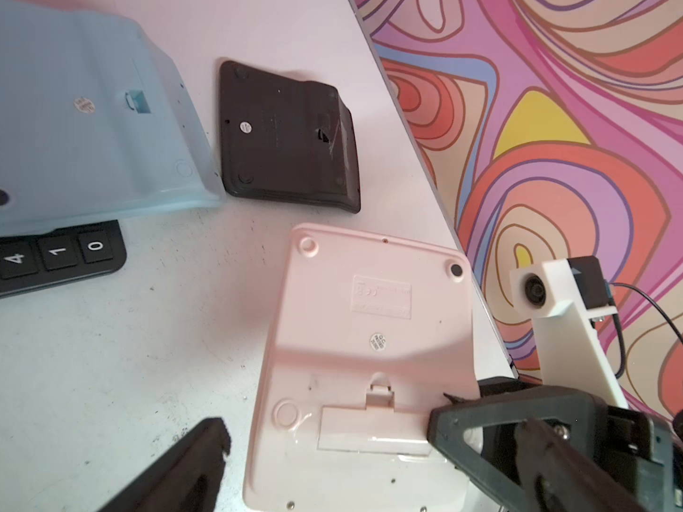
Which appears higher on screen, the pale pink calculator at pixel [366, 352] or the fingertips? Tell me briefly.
The pale pink calculator at pixel [366, 352] is higher in the photo.
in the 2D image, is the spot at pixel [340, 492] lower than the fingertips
Yes.
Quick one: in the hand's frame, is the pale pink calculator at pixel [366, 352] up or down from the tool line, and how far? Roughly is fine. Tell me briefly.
Move the gripper 0.02 metres down.
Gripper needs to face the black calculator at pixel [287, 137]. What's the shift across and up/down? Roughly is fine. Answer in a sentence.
To point right at the black calculator at pixel [287, 137], I need to shift 0.08 metres left and 0.05 metres up.
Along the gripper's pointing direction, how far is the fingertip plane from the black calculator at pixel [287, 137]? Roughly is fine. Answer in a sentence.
Moving straight along its axis, the tool tip reaches the level of the black calculator at pixel [287, 137] after 0.25 metres.
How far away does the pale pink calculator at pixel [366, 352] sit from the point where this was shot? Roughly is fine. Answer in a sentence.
The camera is separated from the pale pink calculator at pixel [366, 352] by 0.16 metres.
